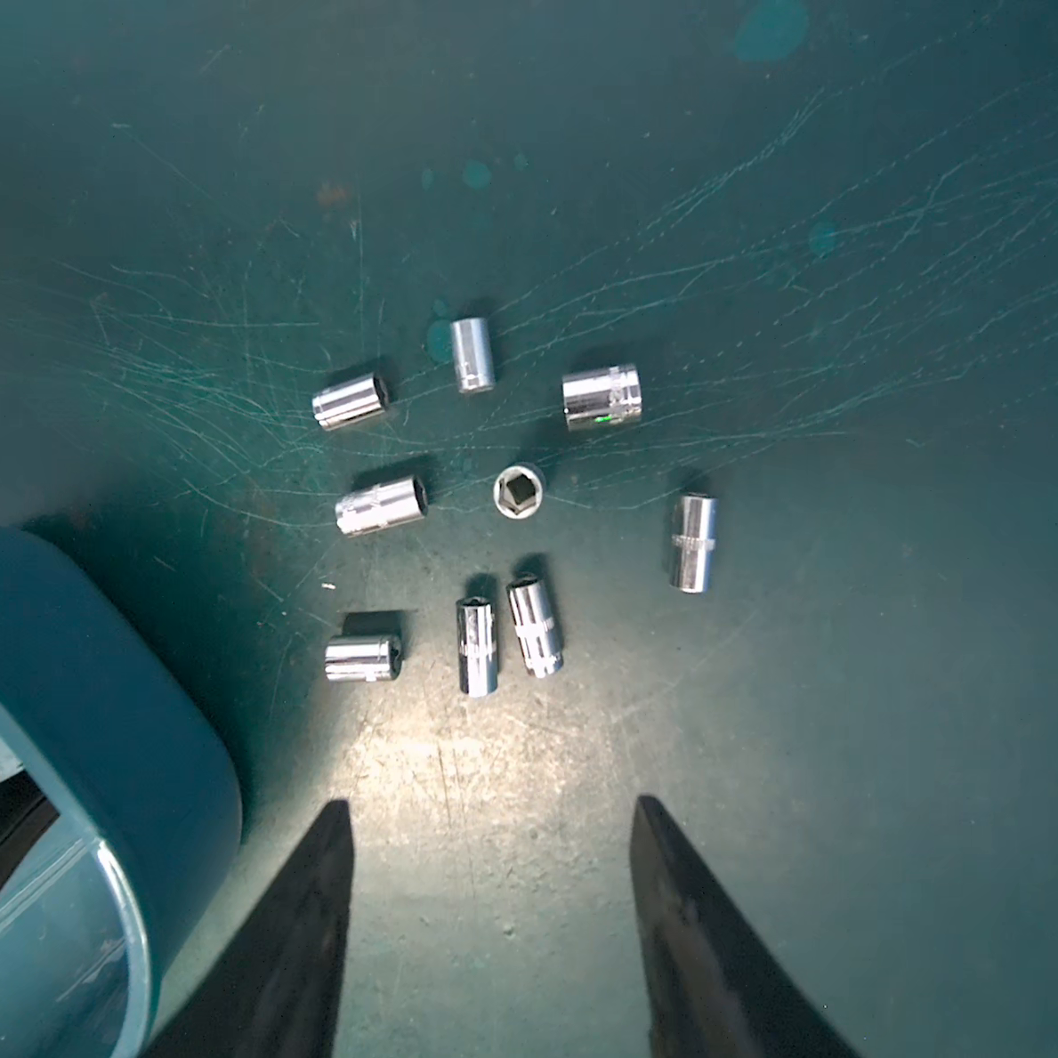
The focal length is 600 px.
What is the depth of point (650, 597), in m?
0.18
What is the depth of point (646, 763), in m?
0.19
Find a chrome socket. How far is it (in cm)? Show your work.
Location: (381, 505)
Endpoints: (336, 517), (425, 495)
Apparent size = √((425 - 336)² + (517 - 495)²) = 92 px
Real size ≈ 2.8 cm
Depth = focal length × real size / apparent size = 600 × 2.8 / 92 = 18.3 cm
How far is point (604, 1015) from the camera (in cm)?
19.7
